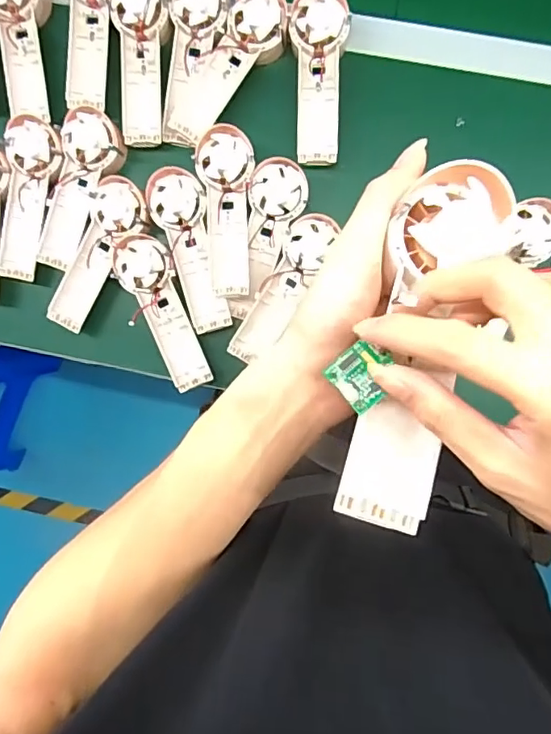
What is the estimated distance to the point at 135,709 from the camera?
213 mm

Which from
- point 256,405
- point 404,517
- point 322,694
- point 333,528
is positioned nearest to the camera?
point 322,694

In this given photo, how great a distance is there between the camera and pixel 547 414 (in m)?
0.193

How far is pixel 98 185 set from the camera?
59.2cm

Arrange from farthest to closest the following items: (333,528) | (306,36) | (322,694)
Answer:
(306,36) > (333,528) > (322,694)

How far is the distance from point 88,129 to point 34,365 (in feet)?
2.876

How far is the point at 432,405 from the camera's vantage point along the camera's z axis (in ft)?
0.735

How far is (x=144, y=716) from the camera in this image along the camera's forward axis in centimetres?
21.0

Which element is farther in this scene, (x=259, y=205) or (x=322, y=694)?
(x=259, y=205)

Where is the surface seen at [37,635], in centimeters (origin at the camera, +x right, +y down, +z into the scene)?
(-12.6, 14.2, 29.6)

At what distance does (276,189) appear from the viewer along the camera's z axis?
55.8 cm

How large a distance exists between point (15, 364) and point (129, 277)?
2.646 ft

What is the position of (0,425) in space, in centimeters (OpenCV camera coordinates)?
(-65.8, 13.8, 131.2)

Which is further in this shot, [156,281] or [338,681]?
[156,281]

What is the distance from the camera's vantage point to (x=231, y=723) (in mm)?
210

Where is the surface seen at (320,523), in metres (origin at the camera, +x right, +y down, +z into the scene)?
(0.027, 0.092, 0.327)

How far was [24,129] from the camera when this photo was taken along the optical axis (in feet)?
1.885

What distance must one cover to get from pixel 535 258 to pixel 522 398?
0.413 m

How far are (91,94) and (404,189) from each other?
47.8 centimetres

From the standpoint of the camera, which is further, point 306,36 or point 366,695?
point 306,36

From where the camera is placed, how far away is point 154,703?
0.706 feet

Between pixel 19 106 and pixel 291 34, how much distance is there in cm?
31.6

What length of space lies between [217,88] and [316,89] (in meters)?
0.108
